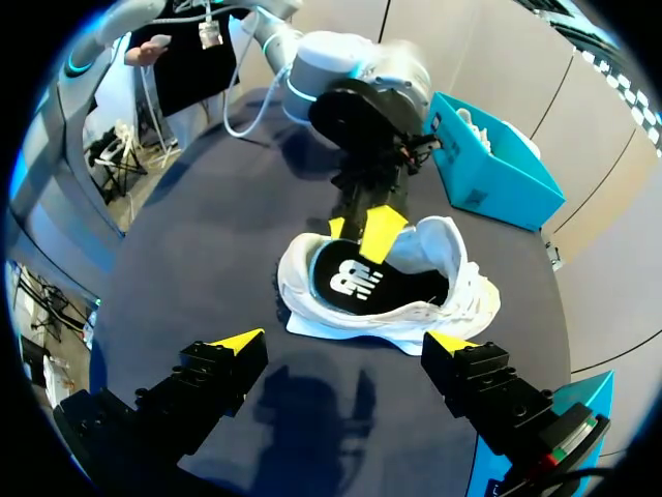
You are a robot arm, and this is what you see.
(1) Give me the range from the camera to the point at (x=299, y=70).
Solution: 9.0 inches
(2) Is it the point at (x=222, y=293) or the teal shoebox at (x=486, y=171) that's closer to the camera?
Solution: the point at (x=222, y=293)
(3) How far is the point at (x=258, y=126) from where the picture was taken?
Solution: 18.3 inches
